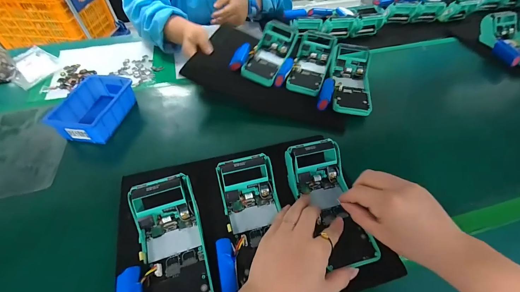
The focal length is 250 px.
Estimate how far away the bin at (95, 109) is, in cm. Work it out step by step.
Edge pixels: (117, 75), (67, 140)
Physical size: about 16.1 cm
Apparent size = sqrt((117 - 67)^2 + (140 - 75)^2) = 82 px
Distance from the camera = focal length * physical size / apparent size = 250 * 16.1 / 82 = 49.1 cm
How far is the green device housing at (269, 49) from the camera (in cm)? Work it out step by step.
Edge pixels: (286, 24), (253, 81)
Physical size: about 14.8 cm
Apparent size = sqrt((286 - 253)^2 + (81 - 24)^2) = 66 px
Distance from the camera = focal length * physical size / apparent size = 250 * 14.8 / 66 = 56.1 cm
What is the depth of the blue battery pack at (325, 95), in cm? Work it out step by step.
Edge pixels: (330, 77), (321, 110)
Physical size: about 7.0 cm
Apparent size = sqrt((330 - 321)^2 + (110 - 77)^2) = 34 px
Distance from the camera = focal length * physical size / apparent size = 250 * 7.0 / 34 = 51.5 cm
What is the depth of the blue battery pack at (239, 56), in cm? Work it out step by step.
Edge pixels: (248, 42), (232, 70)
Physical size: about 6.9 cm
Apparent size = sqrt((248 - 232)^2 + (70 - 42)^2) = 32 px
Distance from the camera = focal length * physical size / apparent size = 250 * 6.9 / 32 = 53.9 cm
